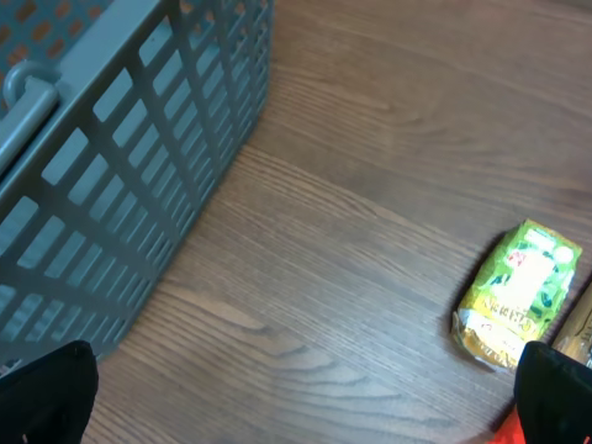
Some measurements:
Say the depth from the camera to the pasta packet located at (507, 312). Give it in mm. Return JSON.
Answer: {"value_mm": 345}
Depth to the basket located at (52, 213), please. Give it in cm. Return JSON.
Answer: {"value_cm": 18.8}
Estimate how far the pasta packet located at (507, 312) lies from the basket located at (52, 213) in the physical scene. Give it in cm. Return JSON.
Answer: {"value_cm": 34.6}
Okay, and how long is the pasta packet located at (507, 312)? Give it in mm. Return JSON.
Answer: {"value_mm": 137}
